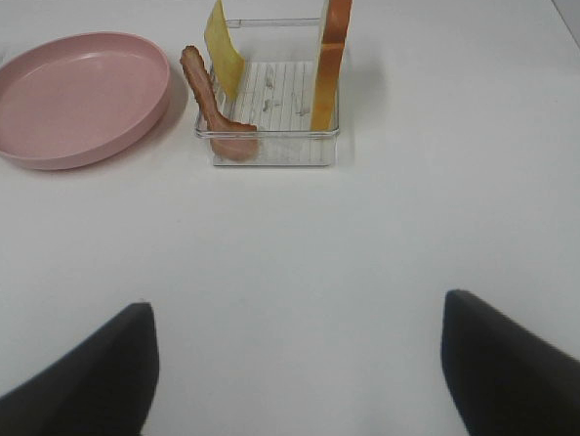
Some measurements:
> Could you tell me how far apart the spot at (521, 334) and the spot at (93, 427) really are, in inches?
around 3.1 in
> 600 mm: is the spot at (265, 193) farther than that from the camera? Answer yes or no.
no
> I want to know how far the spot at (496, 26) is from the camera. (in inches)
around 23.2 in
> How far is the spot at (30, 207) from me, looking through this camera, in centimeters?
around 45.6 cm
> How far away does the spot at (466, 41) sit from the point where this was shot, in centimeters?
around 57.6 cm
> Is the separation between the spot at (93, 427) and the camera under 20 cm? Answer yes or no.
yes
